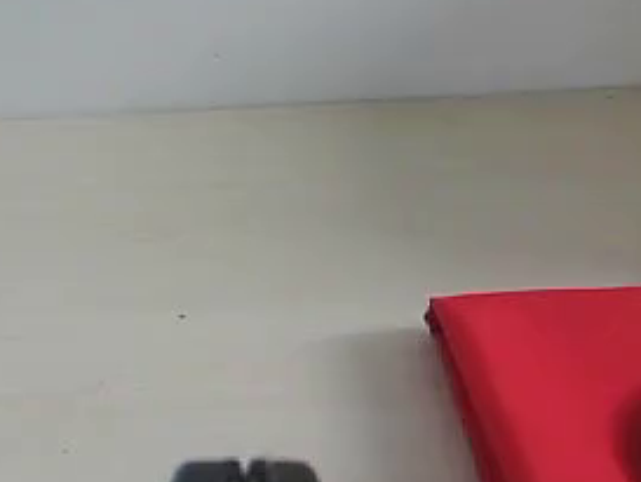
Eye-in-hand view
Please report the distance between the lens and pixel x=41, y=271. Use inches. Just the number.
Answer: 20.6
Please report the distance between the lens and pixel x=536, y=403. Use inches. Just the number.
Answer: 15.7
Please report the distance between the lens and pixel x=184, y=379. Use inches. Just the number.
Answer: 17.7
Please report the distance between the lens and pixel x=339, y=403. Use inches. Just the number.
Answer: 17.2
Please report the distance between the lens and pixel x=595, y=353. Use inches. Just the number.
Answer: 16.8
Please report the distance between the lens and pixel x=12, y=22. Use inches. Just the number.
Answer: 25.2
